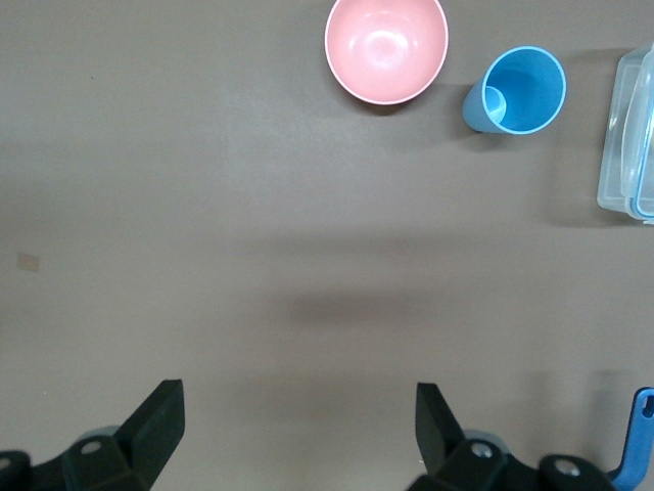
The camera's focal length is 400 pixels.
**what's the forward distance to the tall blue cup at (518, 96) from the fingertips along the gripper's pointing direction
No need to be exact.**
32 cm

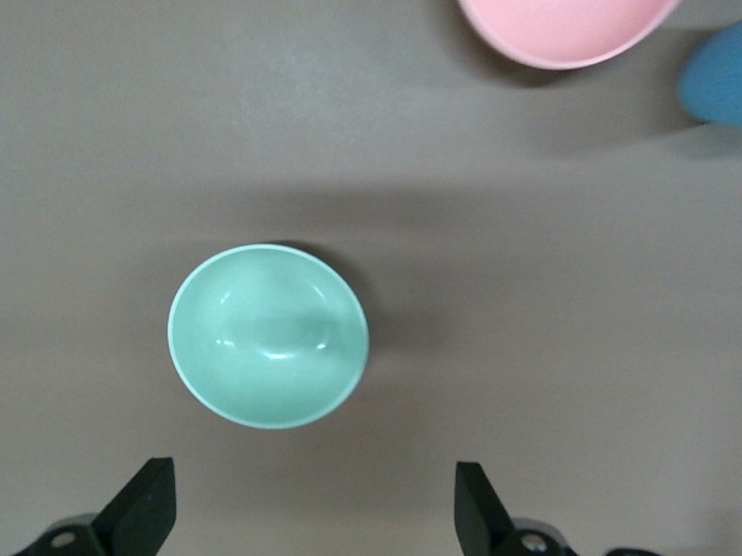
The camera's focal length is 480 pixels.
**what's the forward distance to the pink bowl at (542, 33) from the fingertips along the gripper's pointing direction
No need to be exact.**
15 cm

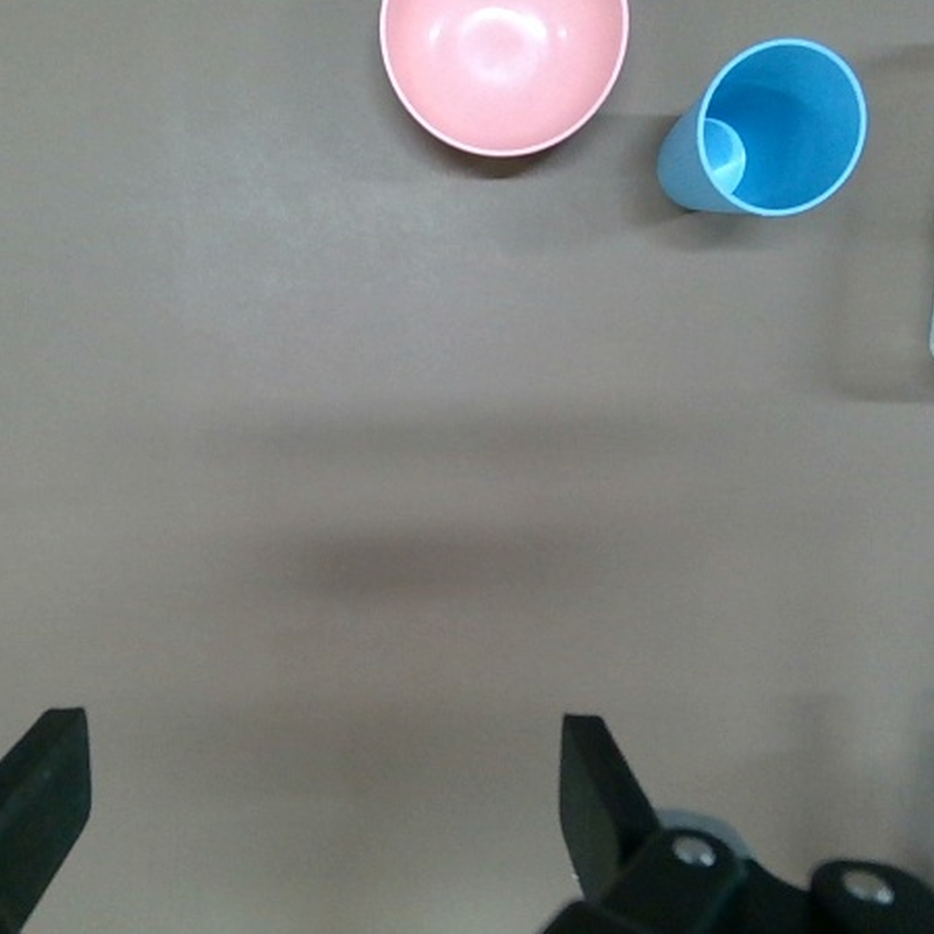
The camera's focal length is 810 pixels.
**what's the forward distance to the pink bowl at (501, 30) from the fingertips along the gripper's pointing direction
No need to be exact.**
34 cm

